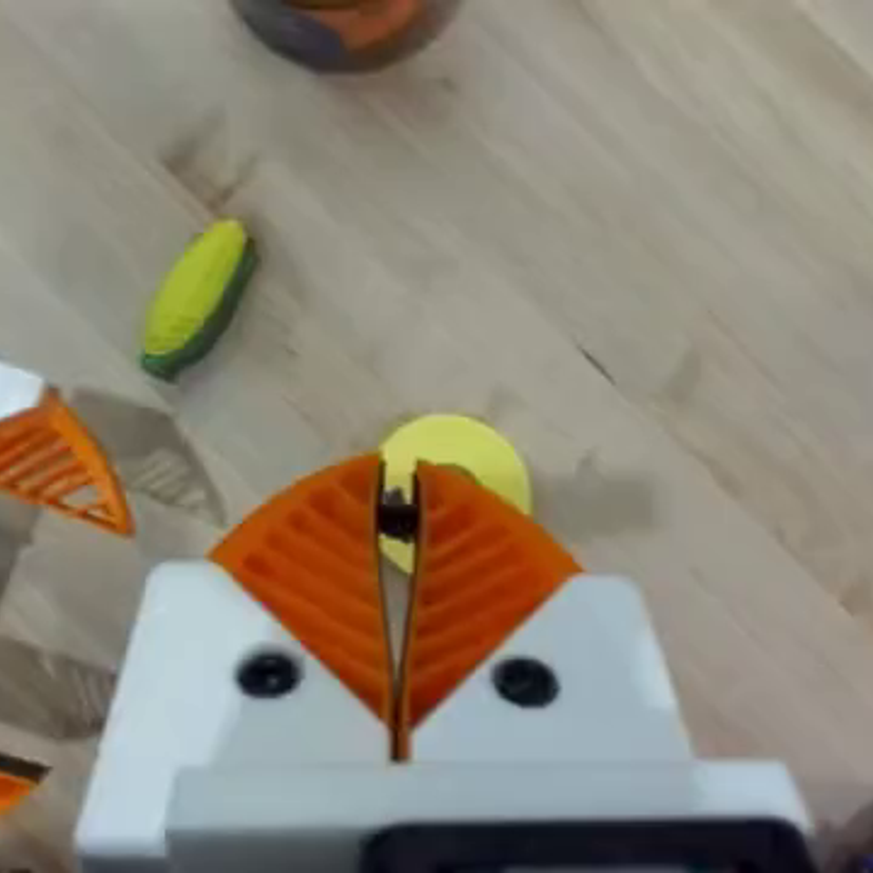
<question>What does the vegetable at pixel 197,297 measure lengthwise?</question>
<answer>9.2 centimetres</answer>
